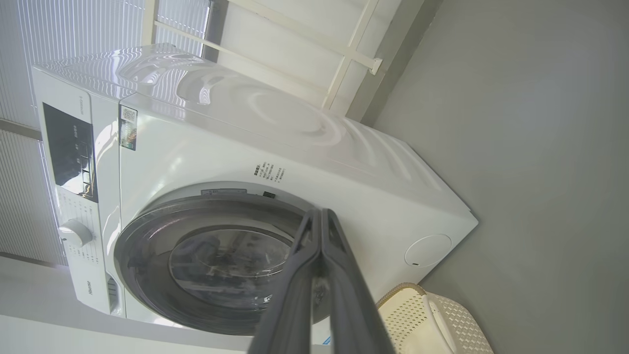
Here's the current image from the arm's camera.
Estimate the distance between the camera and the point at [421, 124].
0.838 m
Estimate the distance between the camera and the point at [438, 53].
0.863 m
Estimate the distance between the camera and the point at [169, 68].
0.509 m
